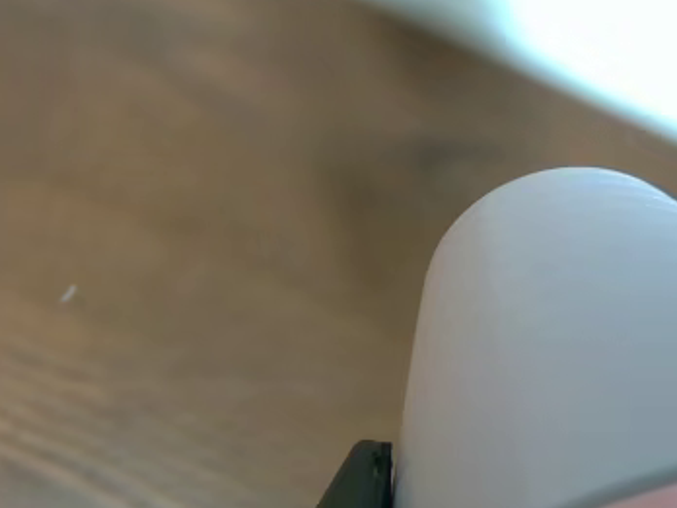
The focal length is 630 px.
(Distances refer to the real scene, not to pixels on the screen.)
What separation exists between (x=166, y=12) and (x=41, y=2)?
77 mm

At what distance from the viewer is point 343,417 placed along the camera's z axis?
0.376m

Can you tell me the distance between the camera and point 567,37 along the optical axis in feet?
1.340

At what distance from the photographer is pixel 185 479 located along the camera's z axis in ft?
1.165

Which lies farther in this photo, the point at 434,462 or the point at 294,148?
the point at 294,148

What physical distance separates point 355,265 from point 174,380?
0.127 metres

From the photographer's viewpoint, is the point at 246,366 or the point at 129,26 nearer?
the point at 246,366

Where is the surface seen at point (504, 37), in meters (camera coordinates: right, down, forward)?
(0.117, -0.152, 0.434)

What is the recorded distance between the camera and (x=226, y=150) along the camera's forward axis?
16.17 inches

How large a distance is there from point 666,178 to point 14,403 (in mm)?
454

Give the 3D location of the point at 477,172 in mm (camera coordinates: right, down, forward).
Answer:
(97, -57, 433)

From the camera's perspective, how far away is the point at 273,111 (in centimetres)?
42.3

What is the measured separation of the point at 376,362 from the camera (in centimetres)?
38.8

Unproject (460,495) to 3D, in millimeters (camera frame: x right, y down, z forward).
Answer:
(13, 25, 66)

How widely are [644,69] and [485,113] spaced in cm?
10.9

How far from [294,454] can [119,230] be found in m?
0.168

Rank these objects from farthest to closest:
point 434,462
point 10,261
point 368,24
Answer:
point 368,24, point 10,261, point 434,462

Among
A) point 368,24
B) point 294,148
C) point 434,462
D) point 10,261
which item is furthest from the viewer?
point 368,24

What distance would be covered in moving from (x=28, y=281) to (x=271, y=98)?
18.5cm

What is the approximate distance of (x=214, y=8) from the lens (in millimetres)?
437

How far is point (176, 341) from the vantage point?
14.75 inches

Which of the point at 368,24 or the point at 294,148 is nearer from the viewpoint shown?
the point at 294,148

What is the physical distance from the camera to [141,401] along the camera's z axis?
36.3 centimetres
